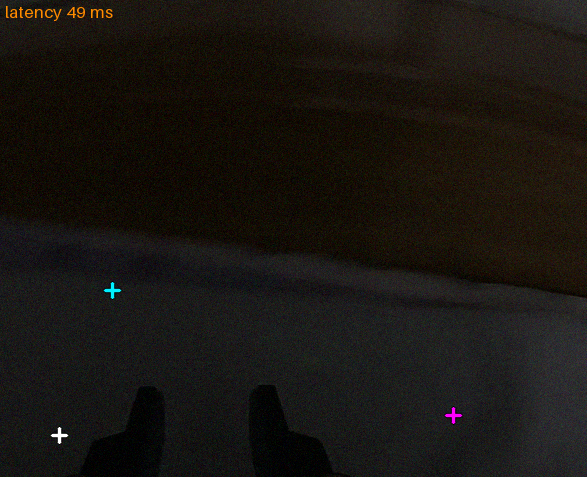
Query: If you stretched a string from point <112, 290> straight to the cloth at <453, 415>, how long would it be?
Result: 12.8cm
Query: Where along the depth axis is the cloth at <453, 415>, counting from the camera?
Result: 13.2cm
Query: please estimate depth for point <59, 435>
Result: 12.2cm
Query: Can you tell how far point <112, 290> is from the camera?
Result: 15.8cm
